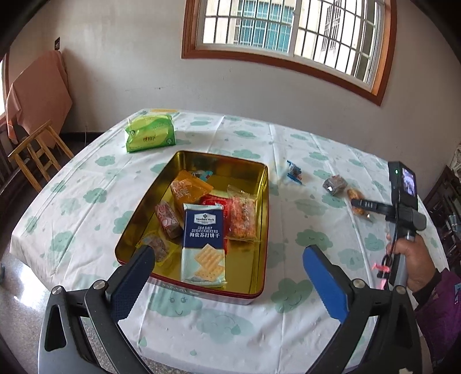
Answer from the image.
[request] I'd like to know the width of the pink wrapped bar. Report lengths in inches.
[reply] Around 1.0 in, I'd say.
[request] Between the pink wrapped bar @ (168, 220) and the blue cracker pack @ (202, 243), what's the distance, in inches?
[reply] It comes to 2.2 in.
